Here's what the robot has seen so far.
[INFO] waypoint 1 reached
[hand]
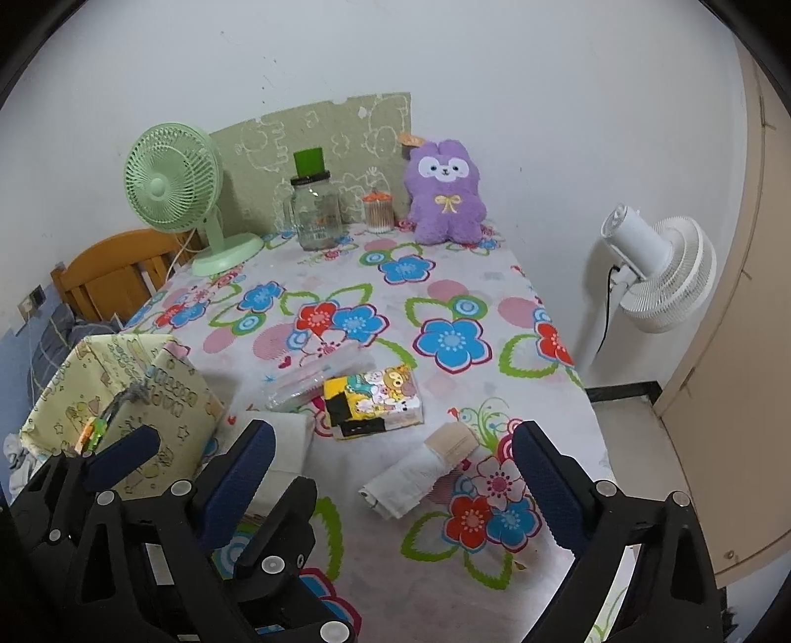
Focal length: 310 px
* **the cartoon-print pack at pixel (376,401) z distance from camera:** 23.6 centimeters.
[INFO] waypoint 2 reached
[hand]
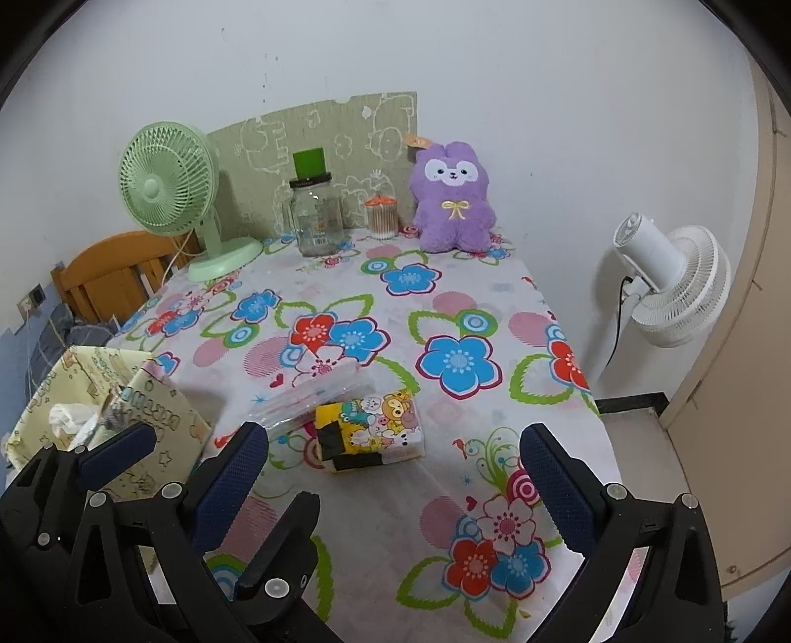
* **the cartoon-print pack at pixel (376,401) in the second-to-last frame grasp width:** 5.1 centimeters.
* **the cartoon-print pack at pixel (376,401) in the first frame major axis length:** 7.2 centimeters.
